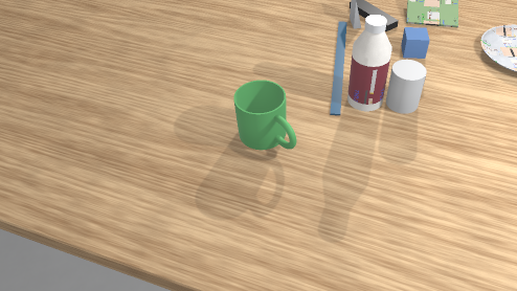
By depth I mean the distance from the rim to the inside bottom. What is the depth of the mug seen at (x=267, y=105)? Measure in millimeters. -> 68
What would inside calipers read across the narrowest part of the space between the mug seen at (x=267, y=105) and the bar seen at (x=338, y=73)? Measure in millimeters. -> 76
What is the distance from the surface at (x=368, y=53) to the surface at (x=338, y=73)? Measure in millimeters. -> 142
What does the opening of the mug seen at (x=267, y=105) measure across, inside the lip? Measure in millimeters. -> 69
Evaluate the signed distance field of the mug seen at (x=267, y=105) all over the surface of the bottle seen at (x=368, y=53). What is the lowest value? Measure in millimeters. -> 116
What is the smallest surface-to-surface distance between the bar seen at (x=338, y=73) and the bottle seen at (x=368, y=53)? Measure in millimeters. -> 10
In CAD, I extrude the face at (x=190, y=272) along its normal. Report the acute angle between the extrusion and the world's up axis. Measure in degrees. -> 0
